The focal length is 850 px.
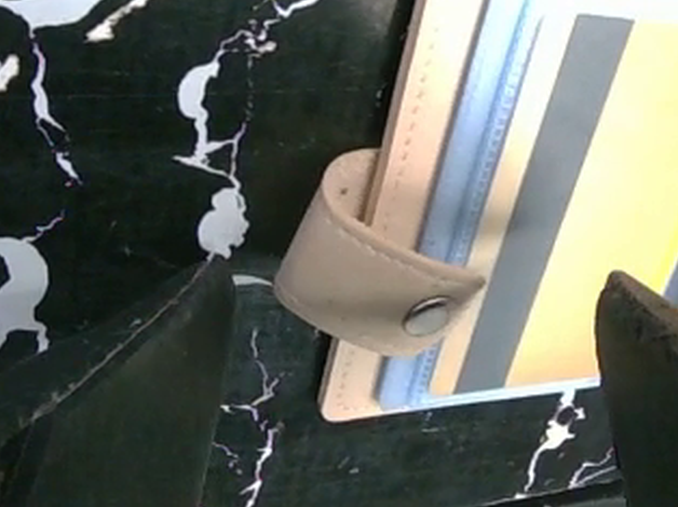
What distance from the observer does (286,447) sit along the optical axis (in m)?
0.188

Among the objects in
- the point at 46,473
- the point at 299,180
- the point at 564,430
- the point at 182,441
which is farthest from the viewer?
the point at 564,430

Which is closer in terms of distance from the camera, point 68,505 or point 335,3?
point 68,505

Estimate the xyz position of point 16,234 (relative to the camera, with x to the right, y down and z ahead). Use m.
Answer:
(-0.050, -0.003, 0.137)

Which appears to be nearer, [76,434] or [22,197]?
[76,434]

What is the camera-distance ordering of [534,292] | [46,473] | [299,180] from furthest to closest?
[534,292]
[299,180]
[46,473]

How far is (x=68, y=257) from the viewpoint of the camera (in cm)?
14.3

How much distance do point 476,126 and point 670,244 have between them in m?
0.063

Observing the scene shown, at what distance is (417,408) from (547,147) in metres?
0.066

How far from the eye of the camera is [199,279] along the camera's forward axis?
0.137 meters

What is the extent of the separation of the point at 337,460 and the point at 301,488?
1.1 cm

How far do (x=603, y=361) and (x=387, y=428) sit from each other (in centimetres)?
7.1

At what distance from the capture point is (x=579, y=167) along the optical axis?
15.7 centimetres

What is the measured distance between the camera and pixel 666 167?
0.540ft

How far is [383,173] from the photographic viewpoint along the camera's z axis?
14.7cm

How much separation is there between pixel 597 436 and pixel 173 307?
148mm

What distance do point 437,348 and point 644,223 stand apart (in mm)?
50

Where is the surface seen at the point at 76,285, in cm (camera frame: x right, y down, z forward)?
(-4.3, 0.5, 14.6)

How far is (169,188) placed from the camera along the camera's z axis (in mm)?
141

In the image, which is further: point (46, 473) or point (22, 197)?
point (22, 197)

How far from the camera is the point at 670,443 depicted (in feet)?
0.328

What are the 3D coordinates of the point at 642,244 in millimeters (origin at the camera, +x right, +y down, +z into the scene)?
(65, -2, 176)

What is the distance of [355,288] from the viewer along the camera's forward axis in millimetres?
141
